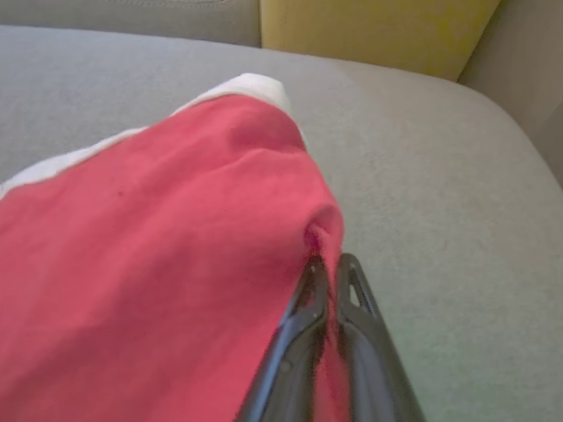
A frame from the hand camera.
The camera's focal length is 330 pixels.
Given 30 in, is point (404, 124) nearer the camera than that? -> Yes.
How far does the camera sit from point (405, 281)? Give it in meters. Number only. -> 0.197
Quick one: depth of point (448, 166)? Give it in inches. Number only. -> 10.5
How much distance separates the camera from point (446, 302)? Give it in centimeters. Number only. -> 19.1
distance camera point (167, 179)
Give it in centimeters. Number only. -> 14.3
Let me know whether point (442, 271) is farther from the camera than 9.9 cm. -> Yes.
